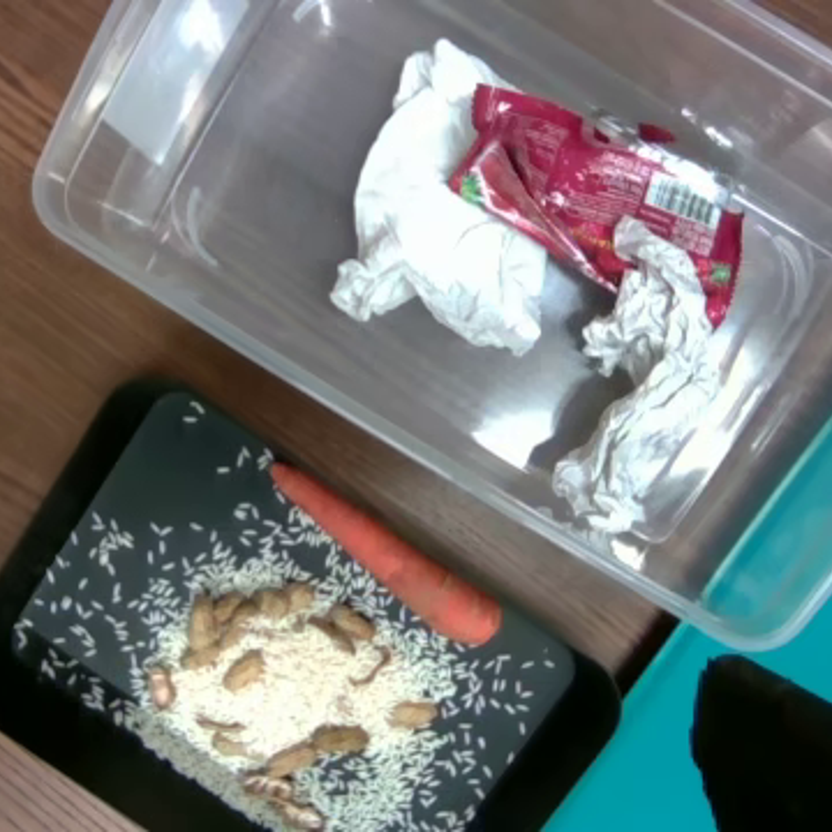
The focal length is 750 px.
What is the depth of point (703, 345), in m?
0.30
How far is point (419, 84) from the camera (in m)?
0.32
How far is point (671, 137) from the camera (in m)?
0.33
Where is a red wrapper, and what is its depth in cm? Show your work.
Pixel: (560, 176)
Endpoints: (470, 151), (740, 245)
Size in pixels = sqrt((740 - 470)^2 + (245 - 151)^2) = 286 px
Real size ≈ 12.3 cm
Depth = focal length * real size / size in pixels = 750 * 12.3 / 286 = 32.3 cm
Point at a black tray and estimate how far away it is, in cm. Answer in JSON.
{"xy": [165, 454], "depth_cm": 37.3}
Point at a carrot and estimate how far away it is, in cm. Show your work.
Pixel: (447, 602)
Endpoints: (286, 495), (494, 635)
Size in pixels = sqrt((494 - 286)^2 + (635 - 495)^2) = 251 px
Real size ≈ 11.5 cm
Depth = focal length * real size / size in pixels = 750 * 11.5 / 251 = 34.4 cm
